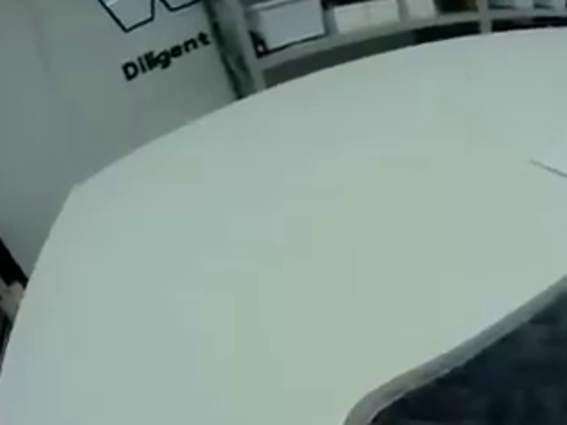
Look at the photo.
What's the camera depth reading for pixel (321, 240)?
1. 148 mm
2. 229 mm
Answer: 2
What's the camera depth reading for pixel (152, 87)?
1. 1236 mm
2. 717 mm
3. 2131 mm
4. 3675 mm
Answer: 3
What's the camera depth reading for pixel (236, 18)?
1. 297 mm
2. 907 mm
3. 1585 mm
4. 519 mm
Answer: 3
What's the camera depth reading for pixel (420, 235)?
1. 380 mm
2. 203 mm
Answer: 2
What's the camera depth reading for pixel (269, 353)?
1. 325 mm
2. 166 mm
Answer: 2
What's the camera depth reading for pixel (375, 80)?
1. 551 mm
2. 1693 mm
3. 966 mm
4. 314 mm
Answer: 1
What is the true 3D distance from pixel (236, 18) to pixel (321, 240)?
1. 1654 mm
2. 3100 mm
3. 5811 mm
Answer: 1
